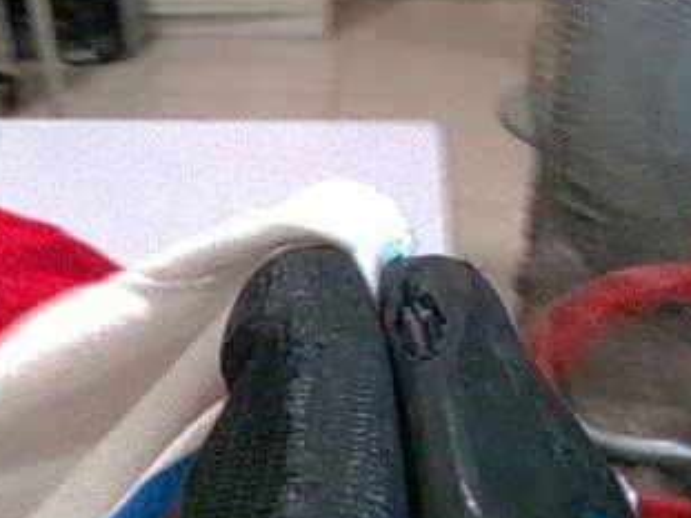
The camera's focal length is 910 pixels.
<question>Range to the spot at pixel <29, 407>?
[A] 9.2 inches
[B] 4.5 inches</question>
<answer>[B] 4.5 inches</answer>
<question>How far does the camera sit from the spot at pixel <661, 5>?
[A] 36.1 inches
[B] 51.8 inches
[C] 25.1 inches
[D] 17.5 inches</question>
<answer>[C] 25.1 inches</answer>
<question>If I'm looking through this camera, how far away is the spot at pixel <405, 383>?
[A] 5.7 inches
[B] 1.5 inches
[C] 0.7 inches
[D] 2.9 inches</question>
<answer>[D] 2.9 inches</answer>
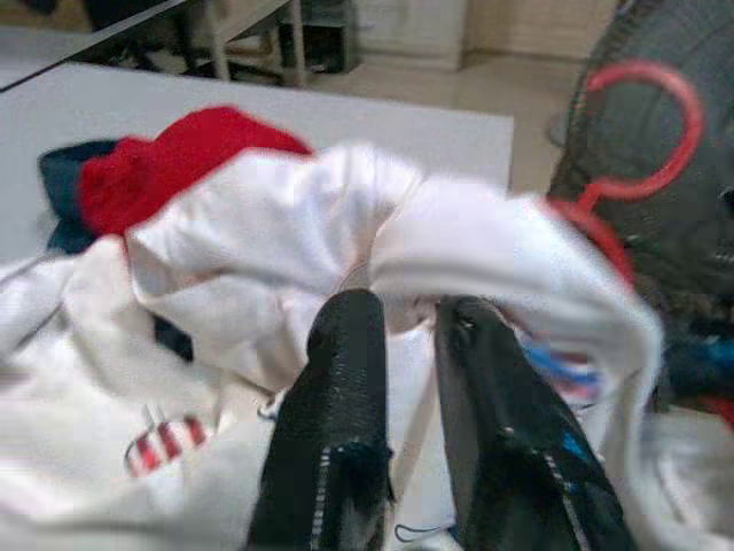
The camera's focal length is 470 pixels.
<question>Range to the spot at pixel <228, 125>?
[A] 13.9 inches
[B] 64.9 inches
[C] 6.5 inches
[D] 30.1 inches</question>
<answer>[A] 13.9 inches</answer>
<question>How far does the camera sit from the spot at pixel <205, 125>?
[A] 19.5 inches
[B] 27.6 inches
[C] 13.8 inches</question>
<answer>[C] 13.8 inches</answer>
<question>If I'm looking through this camera, how far away is the spot at pixel <212, 426>?
[A] 2.8 inches
[B] 9.5 inches
[C] 1.5 inches
[D] 5.1 inches</question>
<answer>[B] 9.5 inches</answer>
